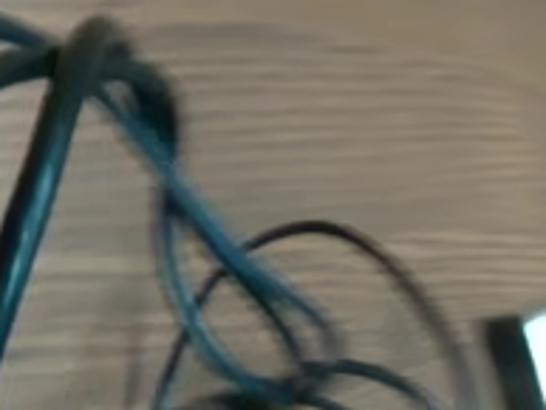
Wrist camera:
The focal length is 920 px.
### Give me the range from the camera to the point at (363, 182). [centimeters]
55 centimeters

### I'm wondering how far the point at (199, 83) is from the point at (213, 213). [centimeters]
7 centimeters

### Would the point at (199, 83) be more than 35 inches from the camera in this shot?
No

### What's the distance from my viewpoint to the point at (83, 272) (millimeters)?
388 millimeters

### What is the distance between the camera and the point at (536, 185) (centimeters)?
71 centimeters

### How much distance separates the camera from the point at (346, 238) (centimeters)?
52 centimeters

